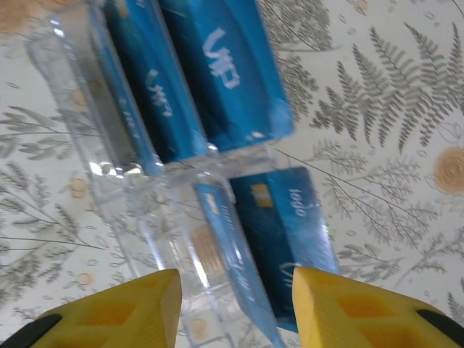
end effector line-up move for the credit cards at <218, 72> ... Left by 0.01 meters and up by 0.06 meters
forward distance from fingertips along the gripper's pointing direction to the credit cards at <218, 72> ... 0.05 meters
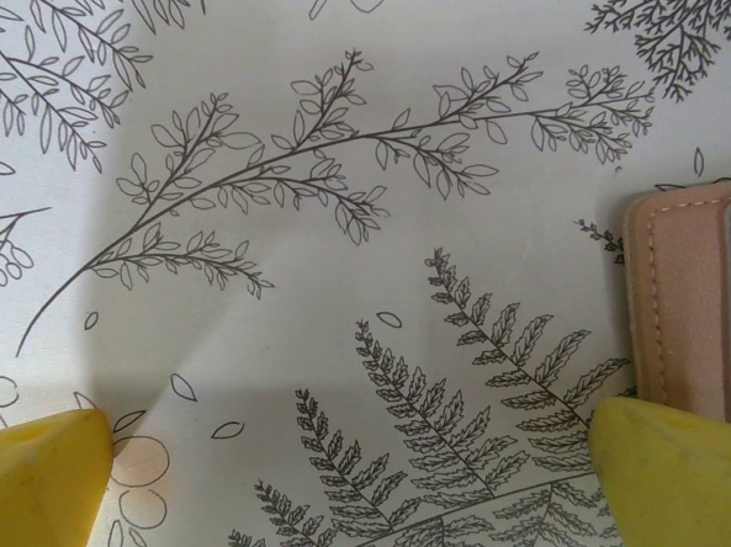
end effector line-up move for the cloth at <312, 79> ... Left by 0.01 meters and up by 0.06 meters
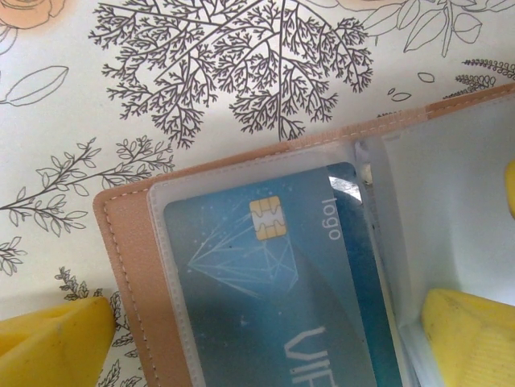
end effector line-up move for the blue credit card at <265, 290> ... Left by 0.00 meters and up by 0.01 meters
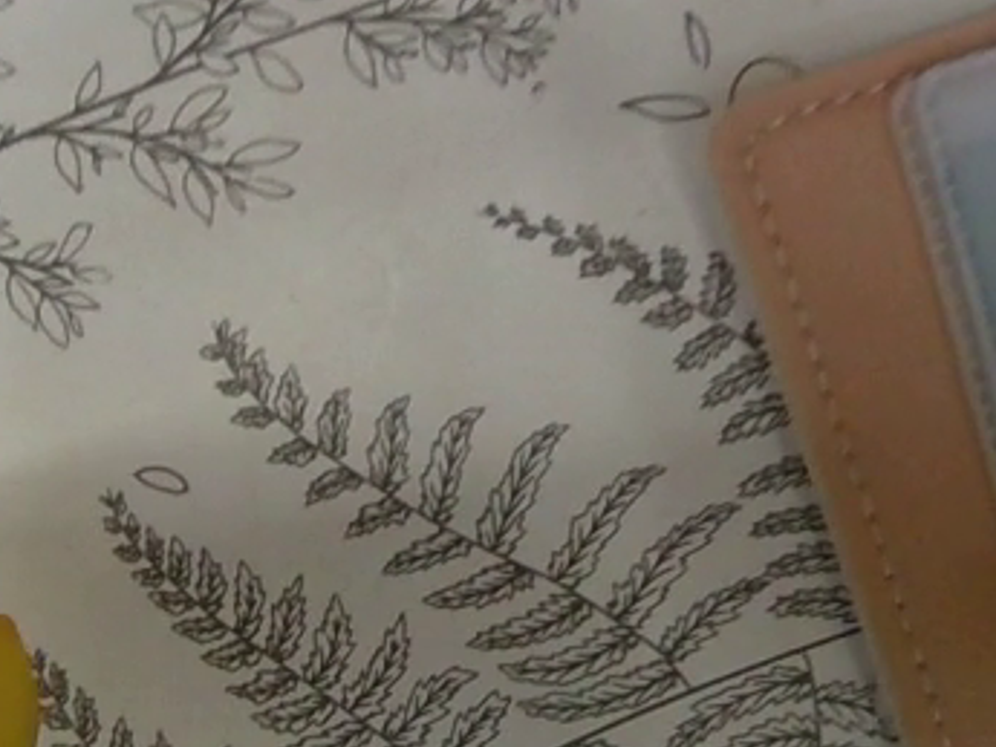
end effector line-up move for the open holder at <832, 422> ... Right by 0.02 meters and up by 0.01 meters
